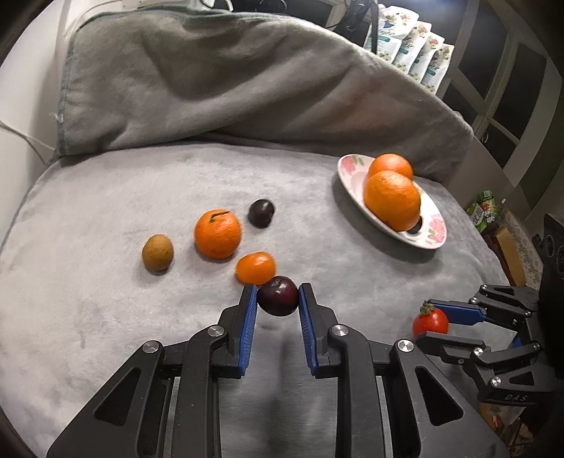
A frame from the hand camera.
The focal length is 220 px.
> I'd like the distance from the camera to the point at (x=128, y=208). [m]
0.166
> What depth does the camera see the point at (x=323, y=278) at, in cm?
17.3
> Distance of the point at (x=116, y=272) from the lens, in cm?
12.7
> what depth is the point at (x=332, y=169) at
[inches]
11.8
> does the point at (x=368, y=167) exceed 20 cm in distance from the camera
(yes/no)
yes
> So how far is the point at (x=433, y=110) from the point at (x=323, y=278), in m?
0.403
